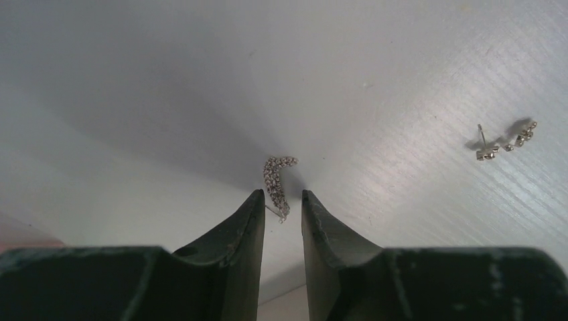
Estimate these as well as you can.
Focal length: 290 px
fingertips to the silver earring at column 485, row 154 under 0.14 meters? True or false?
true

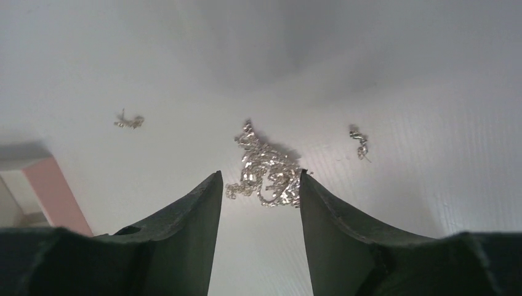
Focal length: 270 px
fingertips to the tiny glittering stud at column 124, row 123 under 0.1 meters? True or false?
false

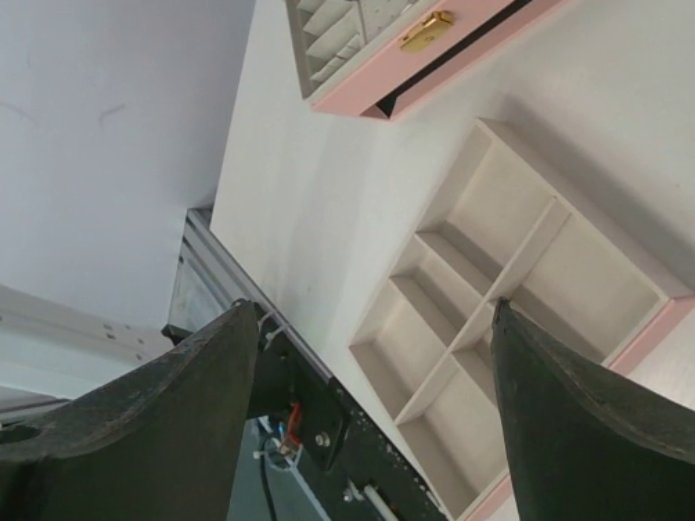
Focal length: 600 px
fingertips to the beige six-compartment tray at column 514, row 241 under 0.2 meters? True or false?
false

